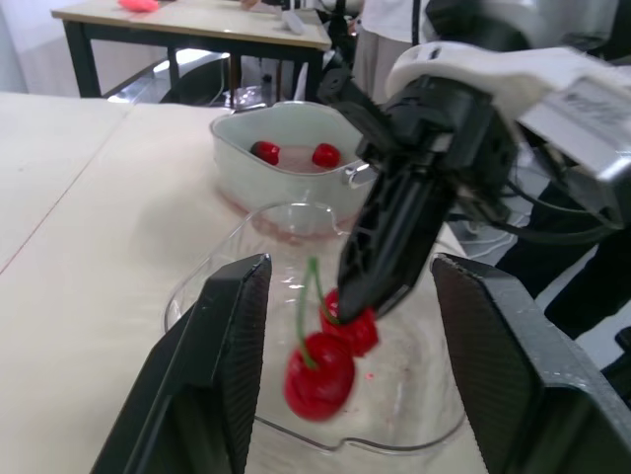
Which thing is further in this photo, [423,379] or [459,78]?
[423,379]

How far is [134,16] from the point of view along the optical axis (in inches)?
40.78

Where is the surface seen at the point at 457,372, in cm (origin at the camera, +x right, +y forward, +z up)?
(3.2, 8.7, -3.0)

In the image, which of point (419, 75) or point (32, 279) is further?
point (32, 279)

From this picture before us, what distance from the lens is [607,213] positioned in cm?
12.5

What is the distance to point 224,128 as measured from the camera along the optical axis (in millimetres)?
393

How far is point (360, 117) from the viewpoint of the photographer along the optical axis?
14.5 cm

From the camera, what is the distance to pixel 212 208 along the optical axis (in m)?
0.383

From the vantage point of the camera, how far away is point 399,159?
0.512 feet

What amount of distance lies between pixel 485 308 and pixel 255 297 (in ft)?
0.145

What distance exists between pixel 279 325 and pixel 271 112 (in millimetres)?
264

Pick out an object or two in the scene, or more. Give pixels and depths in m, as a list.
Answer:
- white colander [237, 148]: 0.334 m

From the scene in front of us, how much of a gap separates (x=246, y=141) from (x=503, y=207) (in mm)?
321

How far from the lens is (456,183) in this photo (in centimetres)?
15.2

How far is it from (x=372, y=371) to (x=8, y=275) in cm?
28.0

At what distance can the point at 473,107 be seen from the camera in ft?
0.481

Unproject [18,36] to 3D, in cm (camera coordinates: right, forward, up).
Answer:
(-74.8, 96.2, 50.3)

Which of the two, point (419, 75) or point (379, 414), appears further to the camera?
point (379, 414)
